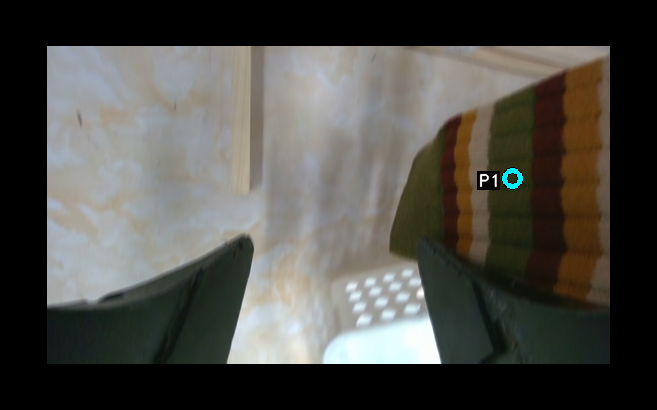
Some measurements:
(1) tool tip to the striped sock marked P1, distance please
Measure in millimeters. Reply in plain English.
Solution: The striped sock marked P1 sits 85mm from the gripper's fingertips.
